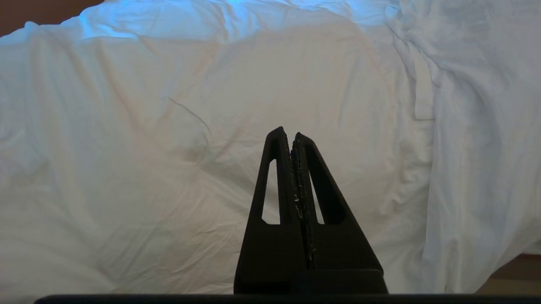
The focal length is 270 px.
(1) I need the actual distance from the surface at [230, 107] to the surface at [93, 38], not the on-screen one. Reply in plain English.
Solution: The surface at [93, 38] lies at a distance from the surface at [230, 107] of about 34.3 cm.
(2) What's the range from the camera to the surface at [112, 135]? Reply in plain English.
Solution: The surface at [112, 135] appears at a camera distance of 43.3 cm.
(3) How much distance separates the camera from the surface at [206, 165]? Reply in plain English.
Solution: The distance from the camera to the surface at [206, 165] is 41.4 cm.
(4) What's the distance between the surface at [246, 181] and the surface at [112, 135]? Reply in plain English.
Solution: The estimated distance from the surface at [112, 135] to the surface at [246, 181] is 23.0 cm.
